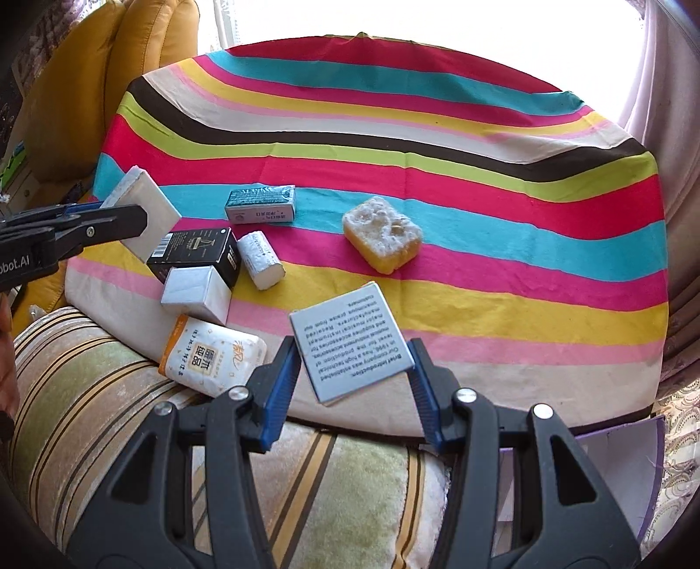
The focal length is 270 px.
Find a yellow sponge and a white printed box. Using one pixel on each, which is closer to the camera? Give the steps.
Yellow sponge: pixel (382, 231), depth ≈ 21.8 cm
White printed box: pixel (350, 342), depth ≈ 10.3 cm
Comparison: 10.3 < 21.8
Closer to the camera: white printed box
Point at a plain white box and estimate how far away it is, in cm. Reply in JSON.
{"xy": [197, 293], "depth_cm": 17.1}
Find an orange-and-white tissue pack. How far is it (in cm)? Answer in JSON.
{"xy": [215, 355], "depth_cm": 15.8}
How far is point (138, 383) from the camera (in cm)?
14.6
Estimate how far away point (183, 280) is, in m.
0.177
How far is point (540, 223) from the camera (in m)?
0.277
